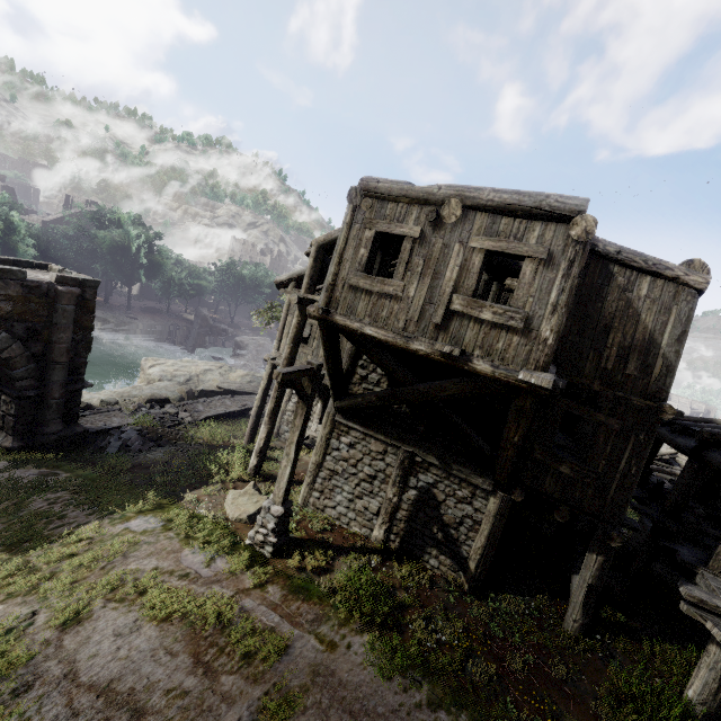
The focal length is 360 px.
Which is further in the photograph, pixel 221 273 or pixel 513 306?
pixel 221 273

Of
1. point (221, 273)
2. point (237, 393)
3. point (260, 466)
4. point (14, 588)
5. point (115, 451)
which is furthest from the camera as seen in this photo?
point (221, 273)

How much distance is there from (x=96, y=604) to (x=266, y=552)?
10.8 feet

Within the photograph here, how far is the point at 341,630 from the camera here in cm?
680

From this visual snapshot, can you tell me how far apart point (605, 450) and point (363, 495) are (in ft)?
19.7

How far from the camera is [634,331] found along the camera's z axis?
7.52m

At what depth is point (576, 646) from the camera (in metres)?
7.85

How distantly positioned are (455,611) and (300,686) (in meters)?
3.93

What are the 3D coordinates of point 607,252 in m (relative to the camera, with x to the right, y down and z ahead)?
(5.32, -2.31, 7.75)

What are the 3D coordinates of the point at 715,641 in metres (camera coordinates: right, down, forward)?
(6.32, 5.00, 6.41)

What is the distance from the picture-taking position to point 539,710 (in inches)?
247

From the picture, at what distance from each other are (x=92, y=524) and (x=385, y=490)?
22.7 feet

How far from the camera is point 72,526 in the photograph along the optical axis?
806 centimetres

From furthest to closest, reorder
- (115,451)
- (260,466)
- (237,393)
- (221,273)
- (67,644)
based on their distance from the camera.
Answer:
(221,273) > (237,393) > (115,451) > (260,466) > (67,644)

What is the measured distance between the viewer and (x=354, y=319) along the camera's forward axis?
7.75 meters

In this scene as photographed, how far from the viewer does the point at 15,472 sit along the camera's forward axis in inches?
376

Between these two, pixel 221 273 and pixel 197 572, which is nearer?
pixel 197 572

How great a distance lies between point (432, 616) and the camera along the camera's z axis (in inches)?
305

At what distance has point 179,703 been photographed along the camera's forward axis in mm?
5051

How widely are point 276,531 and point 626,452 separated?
793cm

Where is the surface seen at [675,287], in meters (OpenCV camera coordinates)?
(6.34, -1.46, 7.25)

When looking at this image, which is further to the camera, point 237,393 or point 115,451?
point 237,393

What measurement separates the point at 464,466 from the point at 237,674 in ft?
19.5
